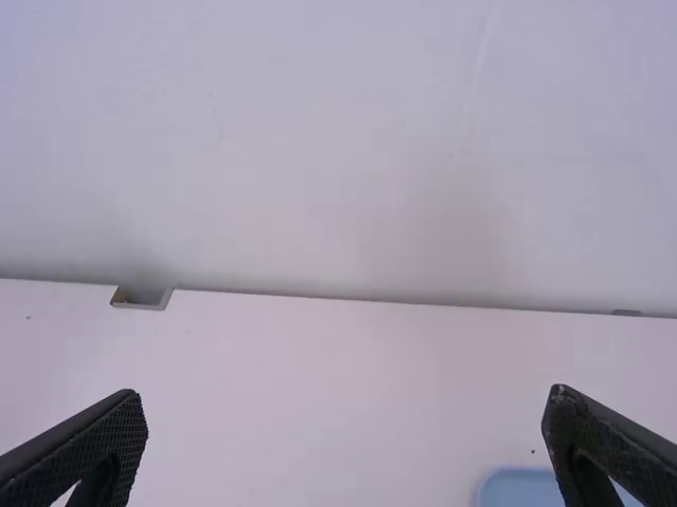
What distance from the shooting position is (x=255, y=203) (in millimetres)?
417

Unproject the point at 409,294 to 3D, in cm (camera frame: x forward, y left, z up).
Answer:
(50.1, -8.4, -4.3)

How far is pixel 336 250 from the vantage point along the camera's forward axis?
45.7 centimetres

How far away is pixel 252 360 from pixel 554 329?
33.5cm

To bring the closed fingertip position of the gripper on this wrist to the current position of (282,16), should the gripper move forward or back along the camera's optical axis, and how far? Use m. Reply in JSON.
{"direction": "forward", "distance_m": 0.201}

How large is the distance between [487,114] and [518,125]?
0.030 metres

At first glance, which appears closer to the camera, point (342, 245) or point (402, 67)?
point (402, 67)

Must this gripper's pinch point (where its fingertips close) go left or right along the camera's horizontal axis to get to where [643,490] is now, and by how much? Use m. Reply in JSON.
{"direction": "right", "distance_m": 0.047}

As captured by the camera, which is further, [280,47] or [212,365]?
[212,365]

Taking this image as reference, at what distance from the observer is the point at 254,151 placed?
0.375m

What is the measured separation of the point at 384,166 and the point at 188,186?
0.192 m

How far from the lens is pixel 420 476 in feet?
1.153

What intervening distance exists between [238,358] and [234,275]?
4.31 inches

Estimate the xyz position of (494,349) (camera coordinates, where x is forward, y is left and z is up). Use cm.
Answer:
(44.3, -16.6, -9.7)

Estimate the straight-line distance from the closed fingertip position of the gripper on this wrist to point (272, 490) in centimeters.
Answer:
29.6

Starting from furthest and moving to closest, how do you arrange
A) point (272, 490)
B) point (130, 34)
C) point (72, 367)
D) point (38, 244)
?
point (38, 244) > point (72, 367) > point (272, 490) > point (130, 34)

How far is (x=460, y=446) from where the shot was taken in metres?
0.370

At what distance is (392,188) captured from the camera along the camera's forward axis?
39.5 centimetres

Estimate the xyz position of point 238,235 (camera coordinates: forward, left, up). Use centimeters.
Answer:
(44.9, 10.9, 2.5)

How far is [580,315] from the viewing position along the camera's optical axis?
480 mm

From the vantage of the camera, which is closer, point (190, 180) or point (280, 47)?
point (280, 47)

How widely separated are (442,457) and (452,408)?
0.161 feet

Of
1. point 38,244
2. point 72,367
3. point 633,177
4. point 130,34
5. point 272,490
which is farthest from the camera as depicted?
point 38,244

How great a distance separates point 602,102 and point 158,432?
46.8 cm

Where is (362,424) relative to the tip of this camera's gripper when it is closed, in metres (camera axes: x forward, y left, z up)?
(0.287, -0.020, -0.118)

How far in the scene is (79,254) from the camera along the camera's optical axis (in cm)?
48.5

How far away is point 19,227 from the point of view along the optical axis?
460mm
